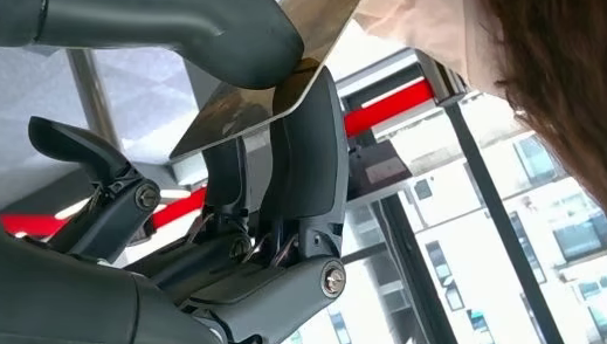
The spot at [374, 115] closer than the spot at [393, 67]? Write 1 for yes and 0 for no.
1
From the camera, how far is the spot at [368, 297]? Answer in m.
I'd estimate 3.46 meters.
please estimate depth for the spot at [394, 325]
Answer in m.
The depth is 3.37 meters.
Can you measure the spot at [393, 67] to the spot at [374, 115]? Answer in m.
Somewhere around 2.69 meters.
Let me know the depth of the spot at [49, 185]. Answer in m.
The camera is 3.17 meters from the spot at [49, 185].
